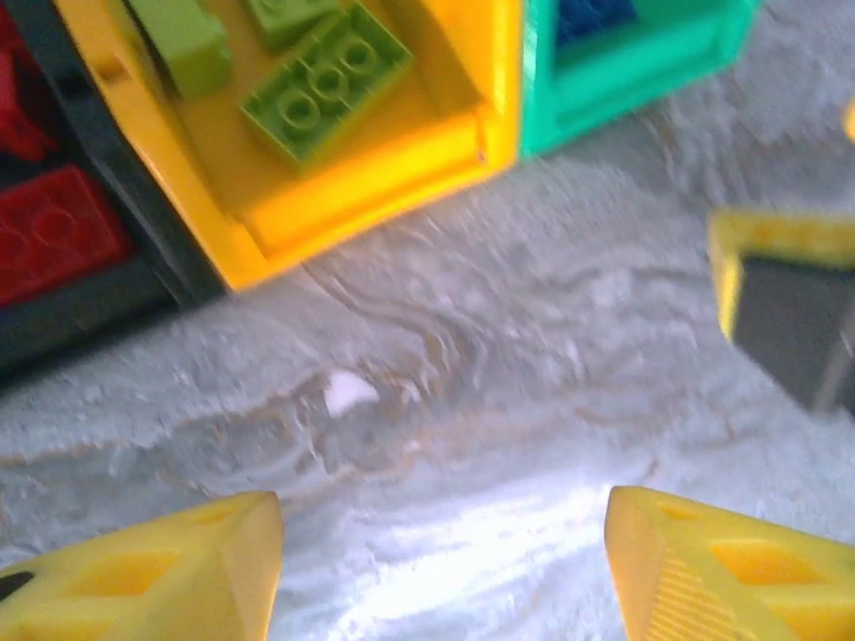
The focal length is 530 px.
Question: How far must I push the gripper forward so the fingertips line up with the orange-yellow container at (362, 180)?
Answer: 120 millimetres

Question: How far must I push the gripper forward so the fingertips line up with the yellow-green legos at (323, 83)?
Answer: 151 millimetres

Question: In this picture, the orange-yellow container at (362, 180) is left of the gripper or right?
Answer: left

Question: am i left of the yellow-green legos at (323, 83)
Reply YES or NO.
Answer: NO

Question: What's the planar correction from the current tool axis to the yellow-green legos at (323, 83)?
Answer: 45 millimetres to the left, 68 millimetres up

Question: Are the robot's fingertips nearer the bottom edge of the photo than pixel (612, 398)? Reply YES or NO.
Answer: YES

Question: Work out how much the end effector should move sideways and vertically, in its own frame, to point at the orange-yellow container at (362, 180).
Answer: 28 millimetres to the left, 37 millimetres up

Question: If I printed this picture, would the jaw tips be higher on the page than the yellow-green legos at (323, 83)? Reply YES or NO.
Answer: NO

